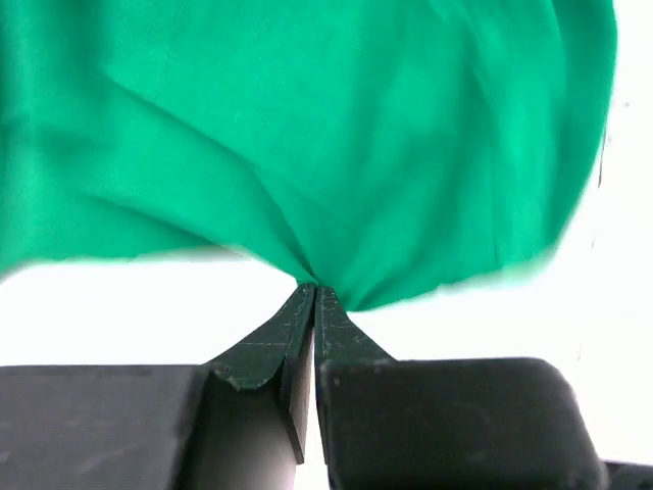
the cloth seen at column 337, row 153 z distance from camera	176 millimetres.
farther from lens, pixel column 522, row 213 or pixel column 195, row 339	Pixel column 195, row 339.
distance between the cloth seen at column 337, row 153 and pixel column 123, row 317	176 millimetres.
d(pixel column 111, row 397, pixel column 222, row 215)	155 millimetres.
lens-to-pixel column 222, row 215 distance	181 millimetres.
pixel column 69, row 306 distance from viewpoint	254 millimetres.
